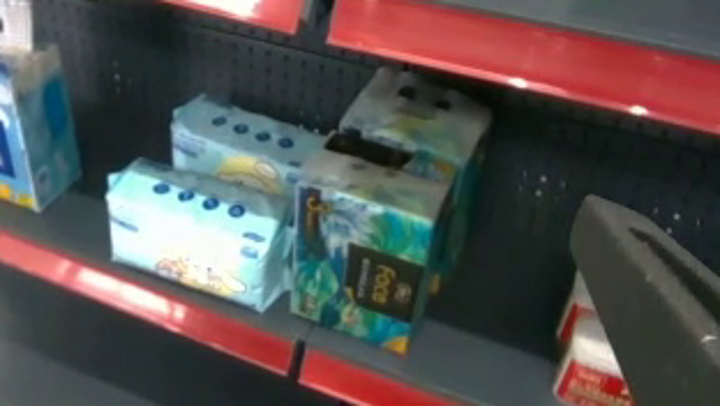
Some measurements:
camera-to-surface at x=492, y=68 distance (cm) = 53
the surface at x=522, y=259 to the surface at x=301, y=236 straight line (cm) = 31
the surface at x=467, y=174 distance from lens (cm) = 79
